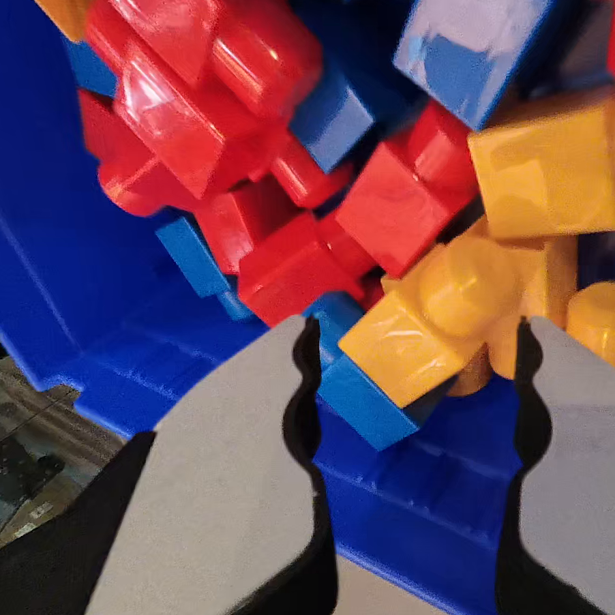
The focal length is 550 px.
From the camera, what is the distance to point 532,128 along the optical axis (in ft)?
0.452

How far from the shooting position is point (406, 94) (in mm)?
180

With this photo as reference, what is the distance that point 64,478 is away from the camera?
16.536 feet

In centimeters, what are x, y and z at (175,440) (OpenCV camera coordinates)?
(-2.0, 2.2, 9.3)

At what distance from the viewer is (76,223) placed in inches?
11.80

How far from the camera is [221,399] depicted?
0.334 feet

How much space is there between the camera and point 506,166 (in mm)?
147

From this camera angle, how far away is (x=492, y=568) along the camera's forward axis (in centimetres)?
16.4

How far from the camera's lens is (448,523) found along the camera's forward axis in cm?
18.1

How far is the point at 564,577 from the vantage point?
5.9cm
